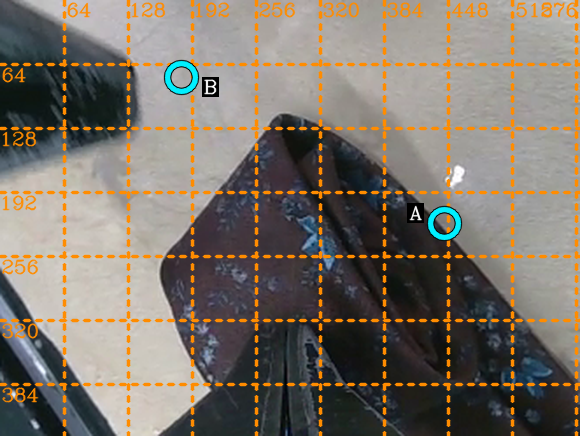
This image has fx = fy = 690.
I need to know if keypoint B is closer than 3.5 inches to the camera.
No.
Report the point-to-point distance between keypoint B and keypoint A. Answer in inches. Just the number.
3.6
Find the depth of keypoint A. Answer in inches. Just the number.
6.8
